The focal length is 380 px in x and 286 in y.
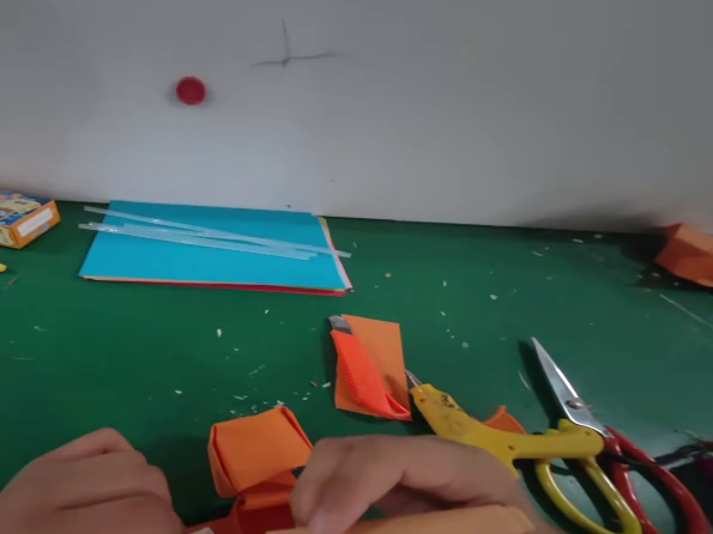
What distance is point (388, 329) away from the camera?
16.96 inches

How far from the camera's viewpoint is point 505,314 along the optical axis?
521mm

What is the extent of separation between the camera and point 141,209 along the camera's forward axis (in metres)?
0.493

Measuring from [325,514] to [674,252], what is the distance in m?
0.753

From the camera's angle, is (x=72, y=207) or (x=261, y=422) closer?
(x=261, y=422)

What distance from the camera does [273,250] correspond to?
1.609ft

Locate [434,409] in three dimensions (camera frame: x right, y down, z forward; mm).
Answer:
(64, 157, 335)

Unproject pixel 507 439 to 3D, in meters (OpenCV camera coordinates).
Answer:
(0.111, 0.174, 0.317)

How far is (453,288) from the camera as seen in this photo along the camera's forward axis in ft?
1.767

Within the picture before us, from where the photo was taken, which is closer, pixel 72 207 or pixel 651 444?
pixel 651 444

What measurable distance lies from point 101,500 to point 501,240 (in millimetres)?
678

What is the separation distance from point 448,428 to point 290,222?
39.6cm

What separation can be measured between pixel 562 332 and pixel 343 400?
0.306 m

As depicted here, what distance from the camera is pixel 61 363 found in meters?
0.260

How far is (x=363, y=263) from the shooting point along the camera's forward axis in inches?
21.09

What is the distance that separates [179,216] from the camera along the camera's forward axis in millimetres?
504

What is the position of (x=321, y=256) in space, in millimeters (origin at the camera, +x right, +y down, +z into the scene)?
(-46, -18, 512)

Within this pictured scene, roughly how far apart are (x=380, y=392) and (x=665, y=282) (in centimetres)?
55.3

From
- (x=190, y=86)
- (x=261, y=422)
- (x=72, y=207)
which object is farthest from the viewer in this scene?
(x=72, y=207)

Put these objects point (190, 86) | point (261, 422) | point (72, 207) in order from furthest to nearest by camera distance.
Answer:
1. point (72, 207)
2. point (190, 86)
3. point (261, 422)

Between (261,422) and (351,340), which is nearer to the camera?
(261,422)

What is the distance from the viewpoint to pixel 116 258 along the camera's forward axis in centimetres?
39.1

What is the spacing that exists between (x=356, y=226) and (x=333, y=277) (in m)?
0.174
